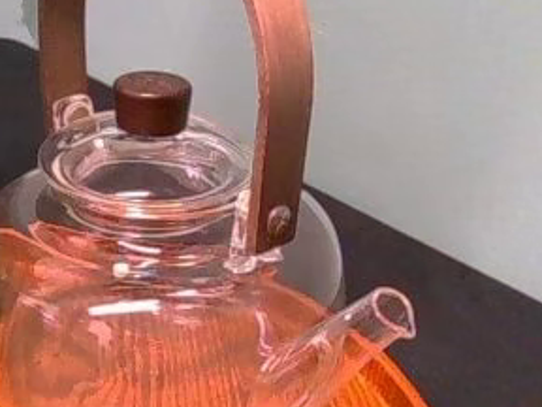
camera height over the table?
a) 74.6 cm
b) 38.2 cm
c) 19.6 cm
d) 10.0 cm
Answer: c)
